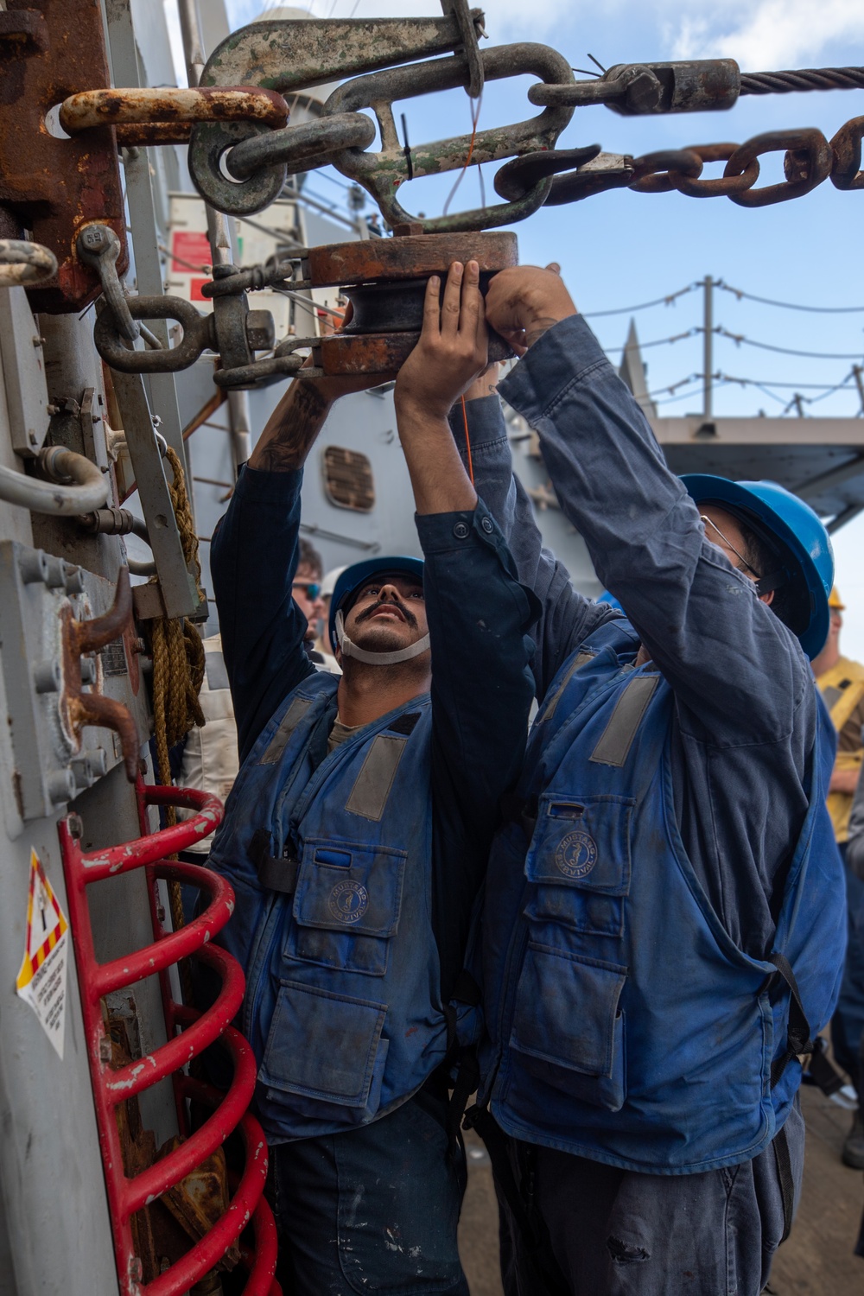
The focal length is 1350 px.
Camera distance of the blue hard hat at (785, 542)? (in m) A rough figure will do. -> 1.72
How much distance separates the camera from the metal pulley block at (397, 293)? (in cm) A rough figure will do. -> 145
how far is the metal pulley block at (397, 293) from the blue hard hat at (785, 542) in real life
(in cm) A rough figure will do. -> 61
